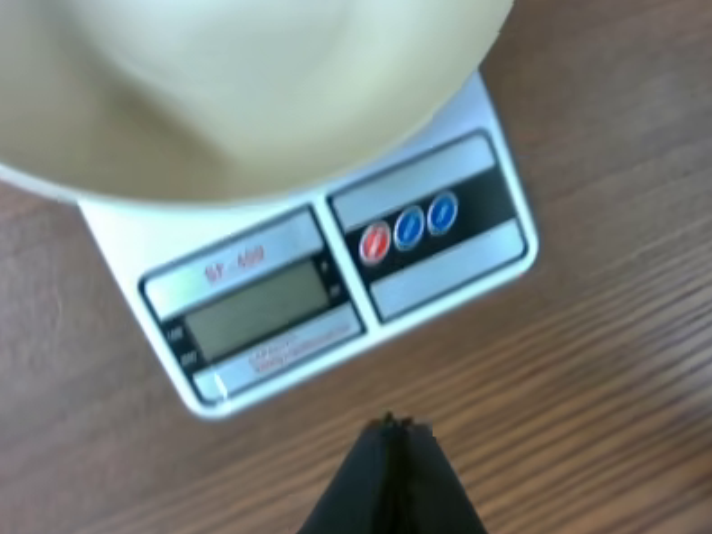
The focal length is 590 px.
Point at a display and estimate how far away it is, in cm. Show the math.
Position in the image: (260, 300)
Edges: (195, 340), (319, 282)
Size in pixels = sqrt((319 - 195)^2 + (340 - 282)^2) = 137 px
Physical size: about 4.9 cm
Distance from the camera = focal length * physical size / size in pixels = 590 * 4.9 / 137 = 21.1 cm
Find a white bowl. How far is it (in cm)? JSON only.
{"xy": [186, 42], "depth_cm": 18.8}
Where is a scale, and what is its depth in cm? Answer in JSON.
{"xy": [370, 269], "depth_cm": 22.3}
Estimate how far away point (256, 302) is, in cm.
21.5
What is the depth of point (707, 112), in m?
0.27
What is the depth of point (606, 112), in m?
0.26
